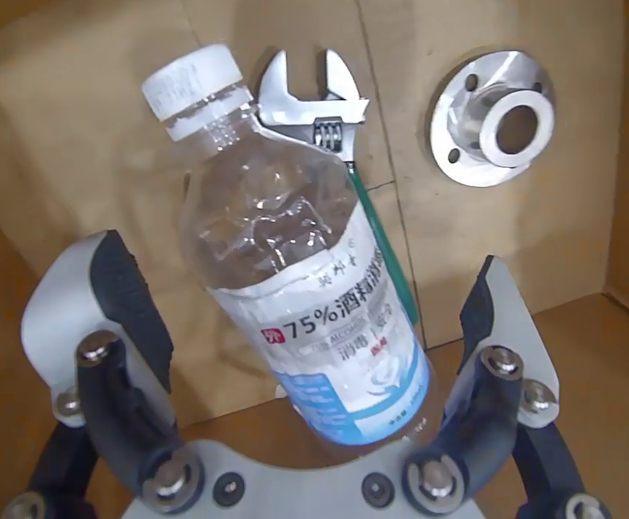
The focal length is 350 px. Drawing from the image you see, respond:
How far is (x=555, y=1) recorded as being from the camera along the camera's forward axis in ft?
0.438

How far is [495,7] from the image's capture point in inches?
5.23

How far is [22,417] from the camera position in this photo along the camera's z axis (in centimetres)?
13.3

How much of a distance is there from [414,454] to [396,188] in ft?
0.417

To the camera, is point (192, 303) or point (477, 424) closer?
point (477, 424)

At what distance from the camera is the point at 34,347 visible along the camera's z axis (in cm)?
7.9

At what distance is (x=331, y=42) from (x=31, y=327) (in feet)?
0.447

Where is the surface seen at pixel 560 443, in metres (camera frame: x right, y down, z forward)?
(0.054, 0.040, 0.076)

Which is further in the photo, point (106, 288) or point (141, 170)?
point (141, 170)

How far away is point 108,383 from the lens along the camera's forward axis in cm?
7.0

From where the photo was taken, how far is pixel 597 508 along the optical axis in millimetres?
63

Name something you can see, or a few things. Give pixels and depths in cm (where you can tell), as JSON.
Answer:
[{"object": "wrench", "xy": [314, 108], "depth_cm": 13.6}, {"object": "bottle", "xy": [306, 291]}]

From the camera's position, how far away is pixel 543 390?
8.0cm

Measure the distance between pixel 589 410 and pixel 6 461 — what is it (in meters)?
0.245

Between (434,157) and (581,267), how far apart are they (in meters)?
0.126

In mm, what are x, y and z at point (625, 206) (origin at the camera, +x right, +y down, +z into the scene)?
(164, -28, 179)

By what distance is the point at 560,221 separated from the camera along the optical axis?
0.187 m

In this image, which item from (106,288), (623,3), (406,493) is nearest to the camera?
(406,493)
